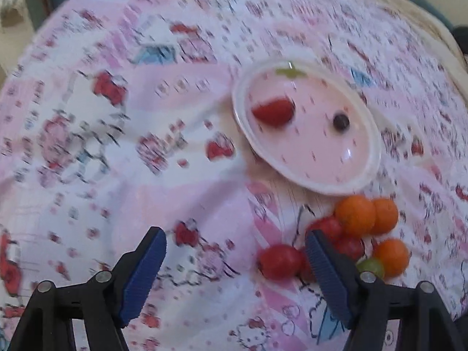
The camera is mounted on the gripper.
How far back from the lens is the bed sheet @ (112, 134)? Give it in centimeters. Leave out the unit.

19.6

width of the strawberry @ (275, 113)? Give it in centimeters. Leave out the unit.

3.1

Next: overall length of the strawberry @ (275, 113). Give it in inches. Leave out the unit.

1.7

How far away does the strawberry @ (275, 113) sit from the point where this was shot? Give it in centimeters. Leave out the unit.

23.5

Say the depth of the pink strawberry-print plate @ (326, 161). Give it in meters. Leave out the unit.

0.249

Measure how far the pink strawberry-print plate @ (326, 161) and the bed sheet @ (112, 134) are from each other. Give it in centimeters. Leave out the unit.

23.4

